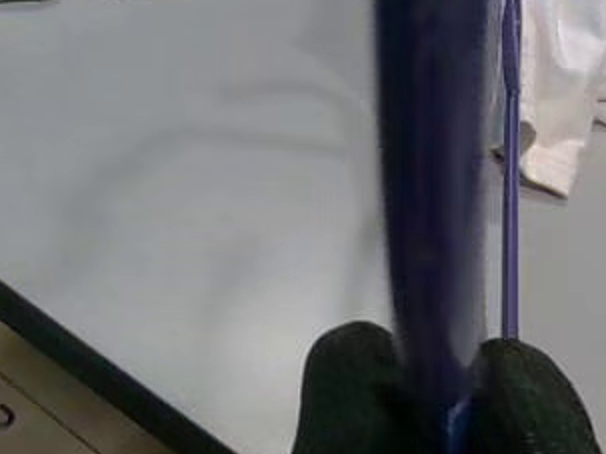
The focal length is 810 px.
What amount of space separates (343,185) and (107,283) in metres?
0.082

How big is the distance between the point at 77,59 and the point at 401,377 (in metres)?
0.238

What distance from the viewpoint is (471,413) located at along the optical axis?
0.073 metres

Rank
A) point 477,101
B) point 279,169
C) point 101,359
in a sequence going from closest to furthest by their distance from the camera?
point 477,101
point 101,359
point 279,169

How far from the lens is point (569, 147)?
0.268m

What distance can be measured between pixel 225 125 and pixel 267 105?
0.063ft

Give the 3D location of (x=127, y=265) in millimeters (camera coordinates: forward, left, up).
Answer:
(222, 48, -11)

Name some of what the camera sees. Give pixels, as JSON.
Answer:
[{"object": "hanger", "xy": [427, 83]}]

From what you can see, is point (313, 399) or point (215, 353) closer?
point (313, 399)

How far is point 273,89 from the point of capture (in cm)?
28.9

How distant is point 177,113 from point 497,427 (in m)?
0.218

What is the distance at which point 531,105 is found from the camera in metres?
0.265

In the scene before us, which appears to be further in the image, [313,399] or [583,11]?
[583,11]

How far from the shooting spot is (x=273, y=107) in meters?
0.281

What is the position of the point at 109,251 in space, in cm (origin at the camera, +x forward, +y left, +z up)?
(22.4, 5.3, -0.7)

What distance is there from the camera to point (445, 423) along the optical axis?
0.073 metres

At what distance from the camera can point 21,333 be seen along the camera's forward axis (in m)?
0.217

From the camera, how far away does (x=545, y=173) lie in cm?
26.6
